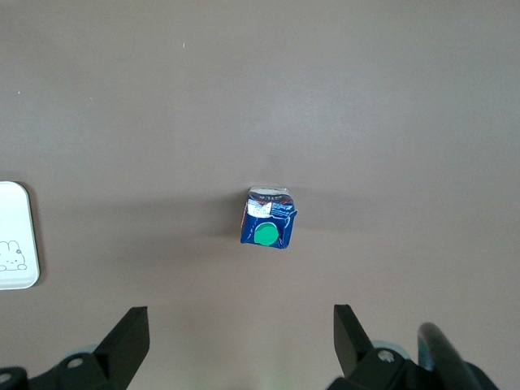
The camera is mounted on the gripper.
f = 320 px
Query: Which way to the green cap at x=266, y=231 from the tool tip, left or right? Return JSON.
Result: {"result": "right"}
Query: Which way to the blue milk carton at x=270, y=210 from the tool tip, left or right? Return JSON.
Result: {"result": "right"}
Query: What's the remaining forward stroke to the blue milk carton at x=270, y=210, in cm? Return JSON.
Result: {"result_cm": 26.9}
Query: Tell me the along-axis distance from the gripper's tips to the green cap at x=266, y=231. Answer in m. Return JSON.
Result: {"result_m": 0.267}
